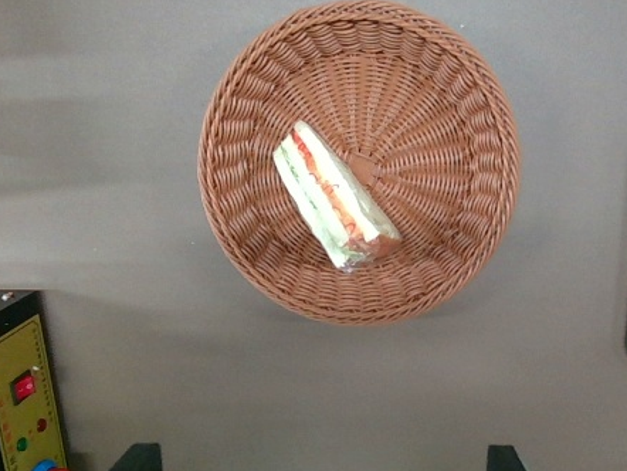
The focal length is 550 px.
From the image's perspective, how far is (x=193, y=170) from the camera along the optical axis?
0.577 m

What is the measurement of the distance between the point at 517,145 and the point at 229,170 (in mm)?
268

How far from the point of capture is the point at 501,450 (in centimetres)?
13.3

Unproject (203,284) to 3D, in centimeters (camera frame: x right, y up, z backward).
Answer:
(-11.6, -5.3, -60.2)

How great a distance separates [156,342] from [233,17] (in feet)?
1.139

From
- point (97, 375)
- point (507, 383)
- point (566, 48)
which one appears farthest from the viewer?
point (97, 375)

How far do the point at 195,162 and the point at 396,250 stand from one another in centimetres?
22.2

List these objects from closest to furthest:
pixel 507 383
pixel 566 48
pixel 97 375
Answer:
pixel 566 48, pixel 507 383, pixel 97 375

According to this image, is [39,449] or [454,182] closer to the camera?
[454,182]

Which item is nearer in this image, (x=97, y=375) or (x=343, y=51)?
(x=343, y=51)

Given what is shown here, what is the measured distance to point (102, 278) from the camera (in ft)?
2.007

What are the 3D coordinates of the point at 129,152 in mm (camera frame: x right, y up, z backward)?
(-182, 82, -579)

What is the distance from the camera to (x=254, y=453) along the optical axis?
2.108ft

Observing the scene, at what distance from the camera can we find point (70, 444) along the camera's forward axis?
661mm

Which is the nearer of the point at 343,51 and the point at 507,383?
the point at 343,51

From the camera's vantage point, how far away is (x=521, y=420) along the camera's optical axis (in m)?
0.603

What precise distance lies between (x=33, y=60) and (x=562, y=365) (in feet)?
2.061

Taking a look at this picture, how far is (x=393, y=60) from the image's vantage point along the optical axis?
523 mm

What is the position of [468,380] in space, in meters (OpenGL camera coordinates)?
(0.176, -0.164, -0.598)

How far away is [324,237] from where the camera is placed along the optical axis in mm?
464

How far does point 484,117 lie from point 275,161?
7.80 inches

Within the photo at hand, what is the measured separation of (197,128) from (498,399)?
437 mm

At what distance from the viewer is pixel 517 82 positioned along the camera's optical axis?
526mm
